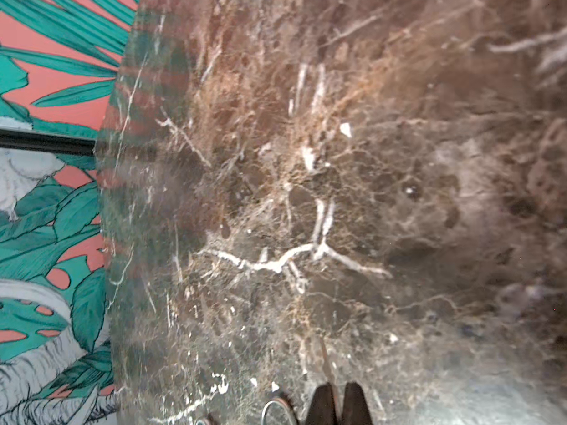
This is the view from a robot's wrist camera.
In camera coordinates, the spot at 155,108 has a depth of 41.3 cm.
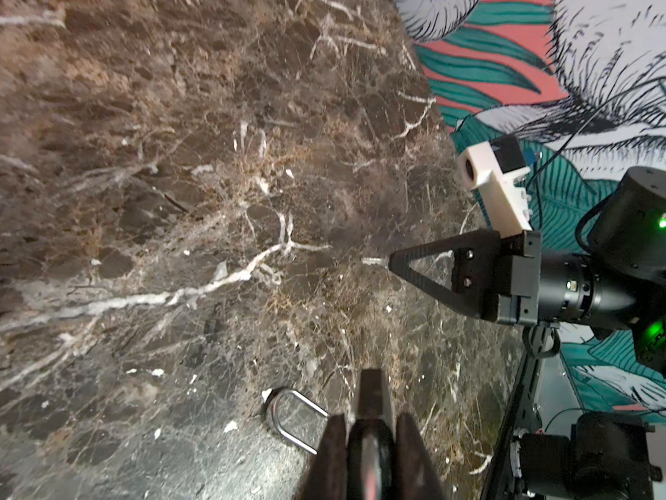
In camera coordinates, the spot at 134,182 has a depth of 22.1 cm.
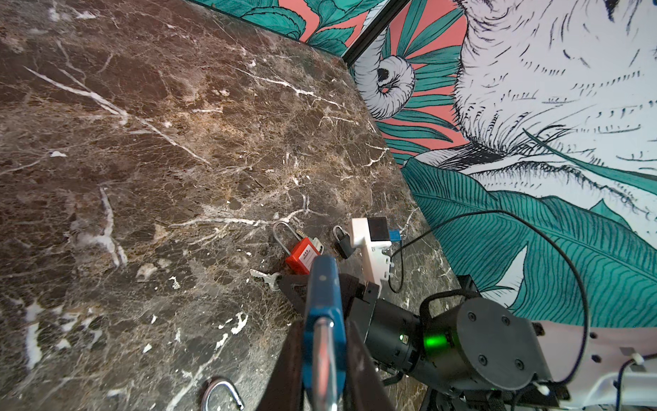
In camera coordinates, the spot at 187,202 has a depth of 26.0 cm.
